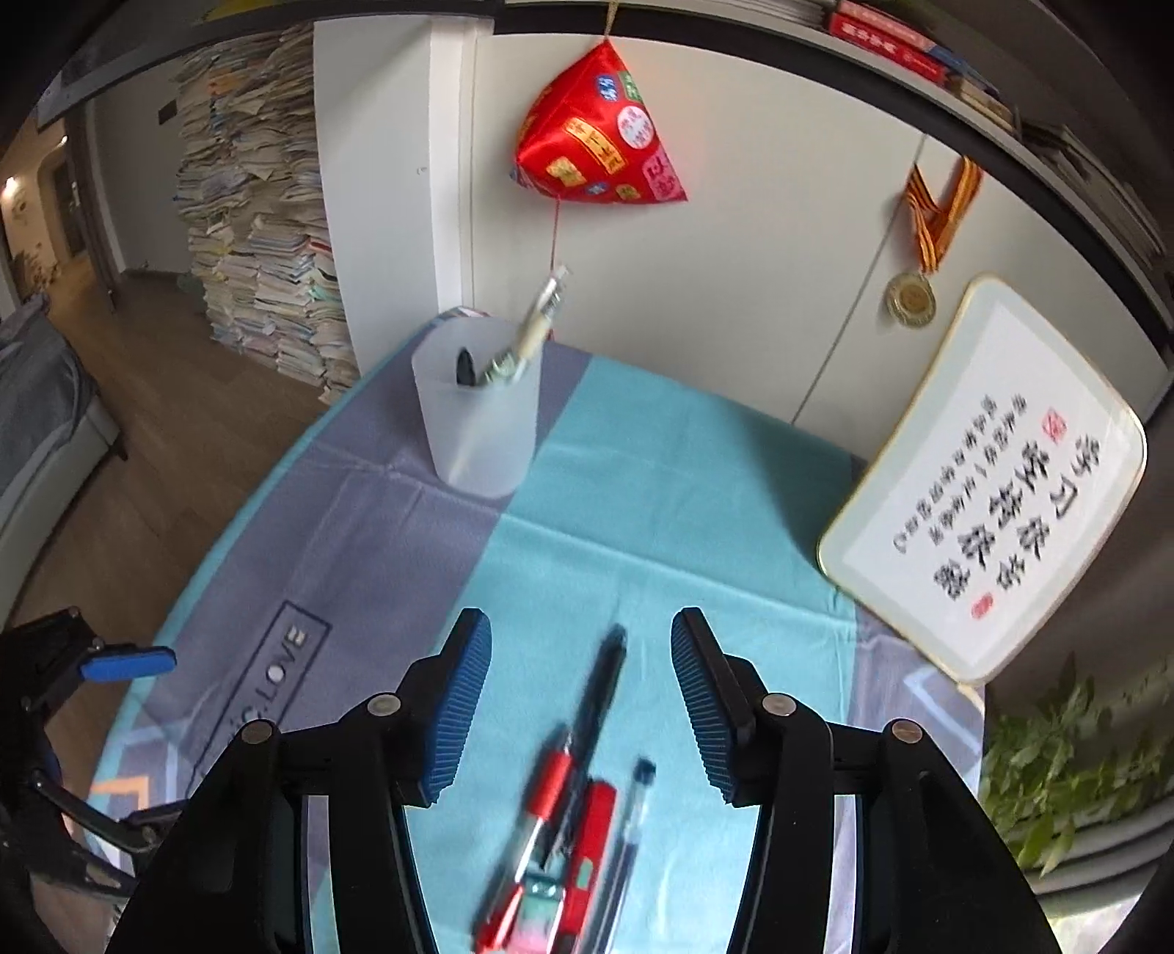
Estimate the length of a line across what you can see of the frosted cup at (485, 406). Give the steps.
Physical size ≈ 6.8 cm
Edge pixels: (420, 404), (537, 409)
Size in the image = sqrt((537 - 420)^2 + (409 - 404)^2) = 117 px
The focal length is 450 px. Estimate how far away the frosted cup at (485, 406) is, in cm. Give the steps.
Distance = focal length * physical size / size in the image = 450 * 6.8 / 117 = 26.2 cm
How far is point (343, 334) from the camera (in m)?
0.855
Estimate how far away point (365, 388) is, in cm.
34.1
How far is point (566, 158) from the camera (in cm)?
31.2
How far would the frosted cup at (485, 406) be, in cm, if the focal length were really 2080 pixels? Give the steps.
Distance = focal length * physical size / size in the image = 2080 * 6.8 / 117 = 120.9 cm
